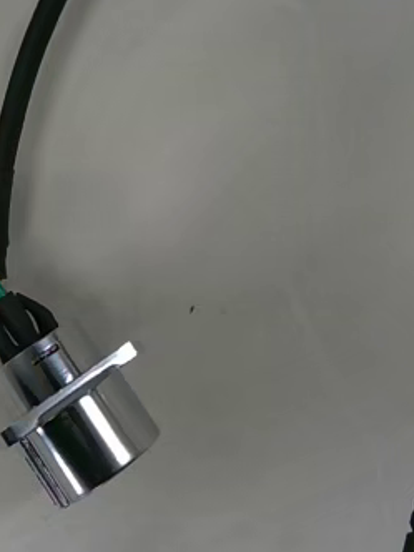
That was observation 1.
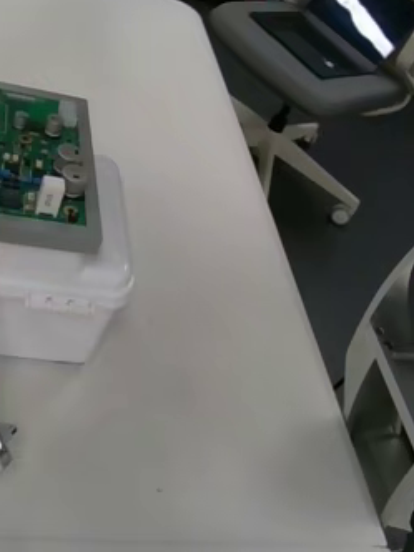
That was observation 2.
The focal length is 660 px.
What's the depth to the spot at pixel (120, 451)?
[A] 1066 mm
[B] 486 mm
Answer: [B]
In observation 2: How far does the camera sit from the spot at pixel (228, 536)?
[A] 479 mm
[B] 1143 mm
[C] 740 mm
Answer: [A]
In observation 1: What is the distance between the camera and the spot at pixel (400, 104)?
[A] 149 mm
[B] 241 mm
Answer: [A]
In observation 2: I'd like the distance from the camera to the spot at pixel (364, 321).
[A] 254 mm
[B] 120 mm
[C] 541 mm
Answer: [C]
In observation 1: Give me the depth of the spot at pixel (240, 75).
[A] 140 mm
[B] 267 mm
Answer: [A]
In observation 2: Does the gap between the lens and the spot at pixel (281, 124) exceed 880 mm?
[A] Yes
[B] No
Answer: [A]
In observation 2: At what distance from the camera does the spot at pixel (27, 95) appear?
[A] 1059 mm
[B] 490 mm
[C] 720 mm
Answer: [B]
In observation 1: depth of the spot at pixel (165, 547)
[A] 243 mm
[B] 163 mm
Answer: [B]
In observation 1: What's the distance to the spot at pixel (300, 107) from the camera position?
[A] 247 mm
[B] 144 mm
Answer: [B]
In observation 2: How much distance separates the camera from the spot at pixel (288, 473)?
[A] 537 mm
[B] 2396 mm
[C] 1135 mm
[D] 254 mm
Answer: [A]
